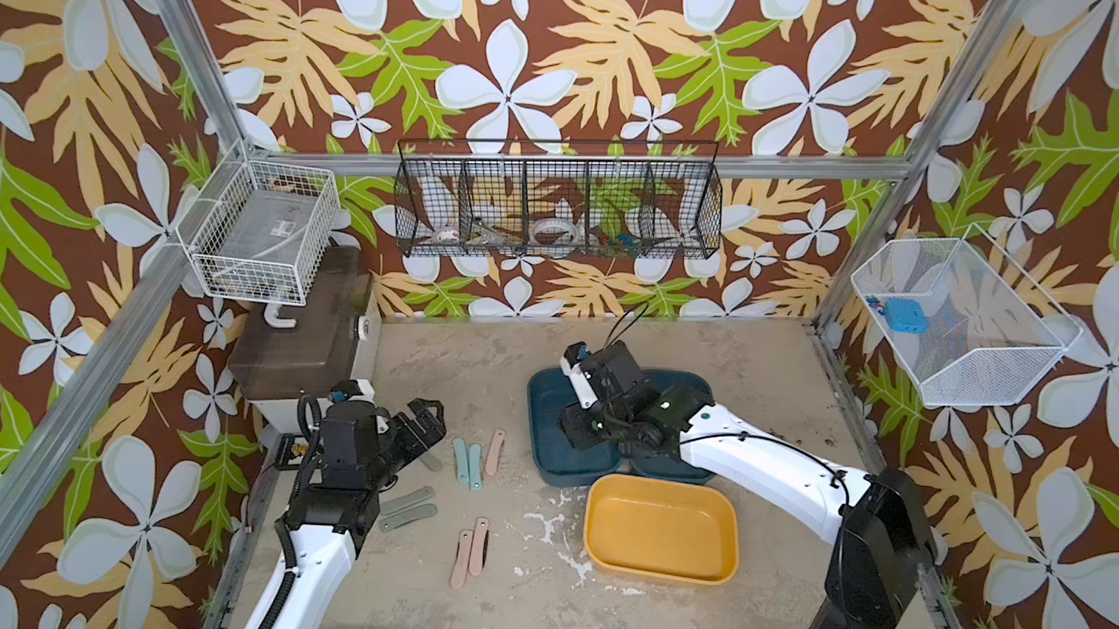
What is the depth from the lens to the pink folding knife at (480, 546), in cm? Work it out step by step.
Edge pixels: (475, 576), (484, 515)
Actual span ≈ 10.0 cm
Span in the image = sqrt((484 - 475)^2 + (576 - 515)^2) = 62 px
Focal length ≈ 530 px
Distance from the camera = focal length * actual span / span in the image = 530 * 10.0 / 62 = 85.5 cm
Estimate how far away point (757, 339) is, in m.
1.220
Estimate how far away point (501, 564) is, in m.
0.875
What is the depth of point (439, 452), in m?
0.997
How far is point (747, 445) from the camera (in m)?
0.544
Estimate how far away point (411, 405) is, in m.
0.731
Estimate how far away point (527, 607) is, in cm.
83.4
